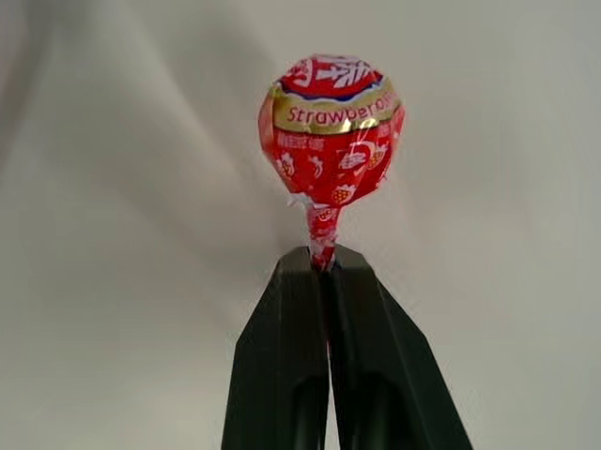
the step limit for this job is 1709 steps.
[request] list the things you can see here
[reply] wrapped lollipop, dark gripper fingers, pale surface
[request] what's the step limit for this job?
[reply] the step limit is 1709 steps.
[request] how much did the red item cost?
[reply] i can't tell its price from the photo.
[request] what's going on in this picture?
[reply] a dark gripper is at the stem of a red wrapped strawberry lollipop, with a plain pale surface behind it.
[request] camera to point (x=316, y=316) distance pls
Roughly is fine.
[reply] From the viewpoint of this photo, point (x=316, y=316) is 7 centimetres away.
